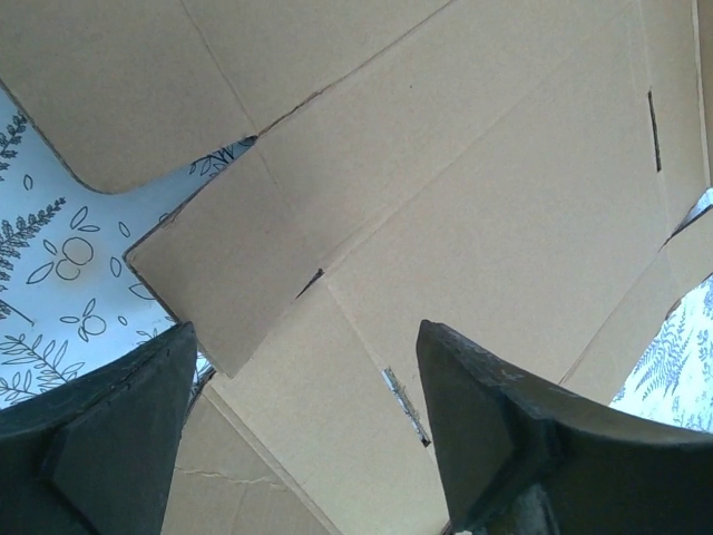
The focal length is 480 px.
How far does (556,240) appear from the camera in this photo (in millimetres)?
285

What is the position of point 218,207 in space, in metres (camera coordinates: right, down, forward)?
(-0.045, -0.020, 0.155)

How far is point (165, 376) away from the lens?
0.362ft

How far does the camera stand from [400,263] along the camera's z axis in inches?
8.43

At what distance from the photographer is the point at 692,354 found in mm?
471

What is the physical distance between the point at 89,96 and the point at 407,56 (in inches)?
4.75

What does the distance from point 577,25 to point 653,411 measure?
1.141 ft

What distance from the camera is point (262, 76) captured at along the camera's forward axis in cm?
15.8

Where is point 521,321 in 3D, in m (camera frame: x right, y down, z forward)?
(0.094, 0.031, 0.281)

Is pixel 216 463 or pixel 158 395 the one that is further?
pixel 216 463

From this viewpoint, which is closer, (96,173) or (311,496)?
(96,173)

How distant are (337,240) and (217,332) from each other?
6.0 cm

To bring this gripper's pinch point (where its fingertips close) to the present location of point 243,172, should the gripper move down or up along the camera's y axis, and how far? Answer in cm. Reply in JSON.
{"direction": "up", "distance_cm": 5.3}

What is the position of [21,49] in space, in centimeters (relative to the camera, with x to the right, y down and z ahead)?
(-8.6, -5.6, 11.6)

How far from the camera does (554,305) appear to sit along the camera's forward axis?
298mm

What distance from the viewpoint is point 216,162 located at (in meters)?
0.158

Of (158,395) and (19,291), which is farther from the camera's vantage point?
(19,291)

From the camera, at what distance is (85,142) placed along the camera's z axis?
0.425ft

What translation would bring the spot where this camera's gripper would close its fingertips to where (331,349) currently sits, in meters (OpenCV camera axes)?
(0.003, 0.014, 0.051)

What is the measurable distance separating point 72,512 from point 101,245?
9.2 centimetres

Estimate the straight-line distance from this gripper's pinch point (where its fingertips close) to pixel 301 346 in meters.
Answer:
0.044

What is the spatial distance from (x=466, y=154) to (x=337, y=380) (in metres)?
0.118

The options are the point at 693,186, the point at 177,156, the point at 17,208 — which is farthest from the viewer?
the point at 693,186

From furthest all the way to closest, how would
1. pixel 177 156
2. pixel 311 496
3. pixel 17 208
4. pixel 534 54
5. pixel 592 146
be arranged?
pixel 592 146, pixel 534 54, pixel 311 496, pixel 177 156, pixel 17 208

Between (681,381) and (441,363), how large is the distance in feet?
1.479

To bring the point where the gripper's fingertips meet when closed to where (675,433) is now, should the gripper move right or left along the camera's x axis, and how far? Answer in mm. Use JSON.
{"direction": "right", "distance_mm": 57}

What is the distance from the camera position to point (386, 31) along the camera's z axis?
0.185m
